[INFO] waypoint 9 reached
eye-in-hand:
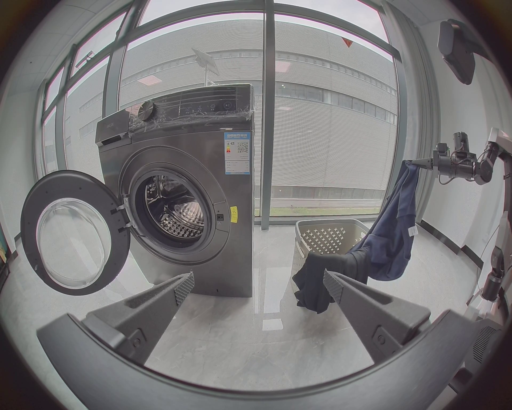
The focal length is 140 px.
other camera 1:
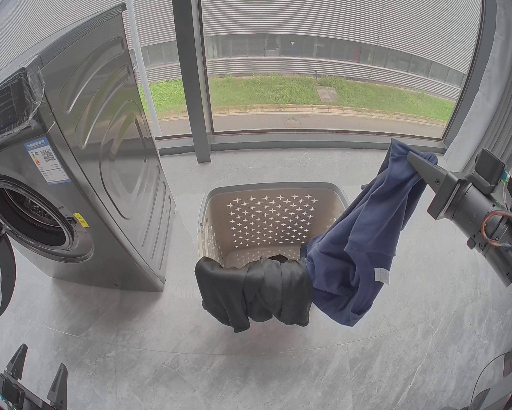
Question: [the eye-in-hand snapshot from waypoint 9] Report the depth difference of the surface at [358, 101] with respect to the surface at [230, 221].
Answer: 43.4 cm.

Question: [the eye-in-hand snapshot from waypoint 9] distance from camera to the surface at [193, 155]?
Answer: 34.1 cm.

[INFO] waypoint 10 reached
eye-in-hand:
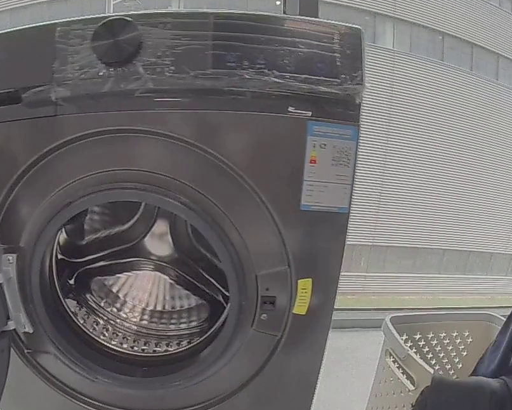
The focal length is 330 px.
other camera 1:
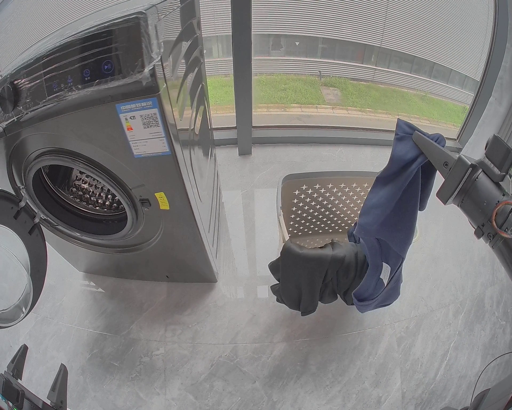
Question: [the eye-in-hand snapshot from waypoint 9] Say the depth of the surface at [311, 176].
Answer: 116.1 cm.

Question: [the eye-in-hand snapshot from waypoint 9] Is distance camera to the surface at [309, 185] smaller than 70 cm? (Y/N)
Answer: N.

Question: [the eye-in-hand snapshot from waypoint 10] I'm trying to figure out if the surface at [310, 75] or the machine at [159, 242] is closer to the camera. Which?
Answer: The surface at [310, 75].

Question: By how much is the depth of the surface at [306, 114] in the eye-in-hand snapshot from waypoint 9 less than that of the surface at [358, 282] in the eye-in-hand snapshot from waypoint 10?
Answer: 42.4 cm.

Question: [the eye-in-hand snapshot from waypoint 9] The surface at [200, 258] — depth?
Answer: 49.2 cm.

